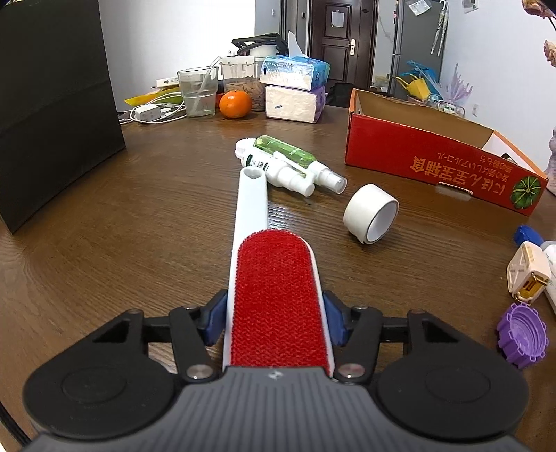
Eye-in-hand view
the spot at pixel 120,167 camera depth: 33.0 cm
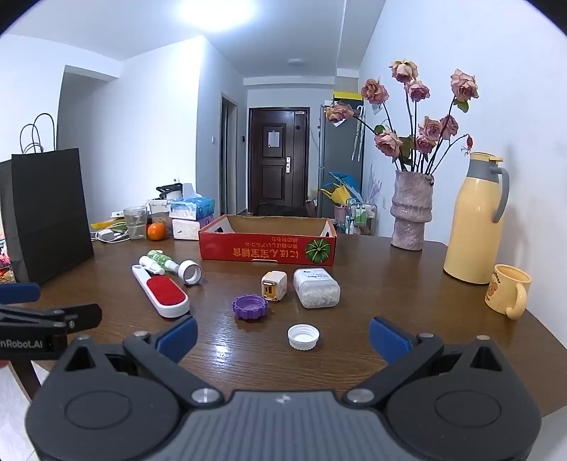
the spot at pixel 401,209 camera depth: 73.9 cm
